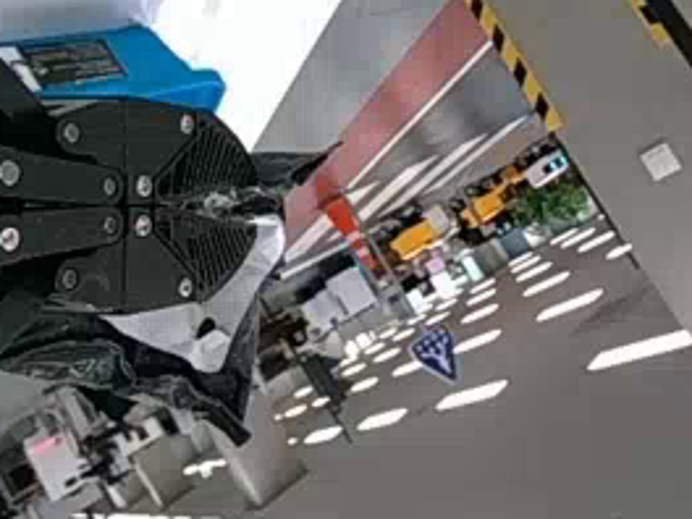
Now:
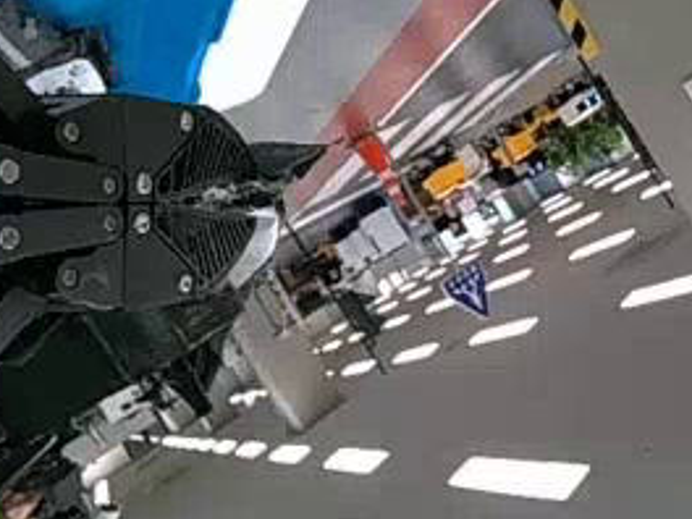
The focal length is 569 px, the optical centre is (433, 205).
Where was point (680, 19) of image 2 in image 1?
[635, 96]
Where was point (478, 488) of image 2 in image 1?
out of view
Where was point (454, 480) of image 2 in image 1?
out of view
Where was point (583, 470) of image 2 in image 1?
out of view
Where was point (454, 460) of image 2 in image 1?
out of view
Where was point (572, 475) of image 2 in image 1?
out of view
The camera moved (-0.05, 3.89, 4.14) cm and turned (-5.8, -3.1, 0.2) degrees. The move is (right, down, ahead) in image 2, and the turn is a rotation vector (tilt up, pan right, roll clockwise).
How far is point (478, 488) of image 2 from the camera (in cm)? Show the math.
In image 1: out of view, so can't triangulate
Depth by eye: about 325.3 cm
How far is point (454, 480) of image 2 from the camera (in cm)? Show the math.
In image 1: out of view, so can't triangulate
Depth by eye: about 344.9 cm
